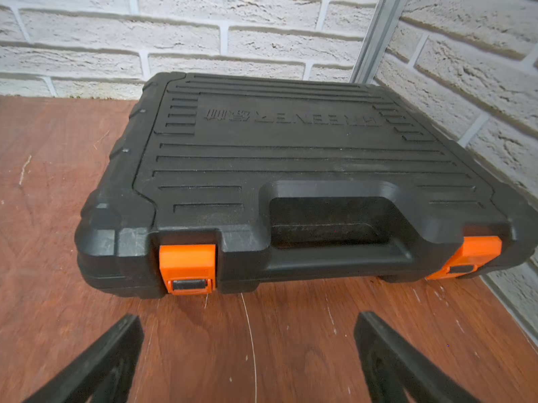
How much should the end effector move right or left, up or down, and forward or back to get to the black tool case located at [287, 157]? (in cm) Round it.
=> right by 3 / up by 3 / forward by 13
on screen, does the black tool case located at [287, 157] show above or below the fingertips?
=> above
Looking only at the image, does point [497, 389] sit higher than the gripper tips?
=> no
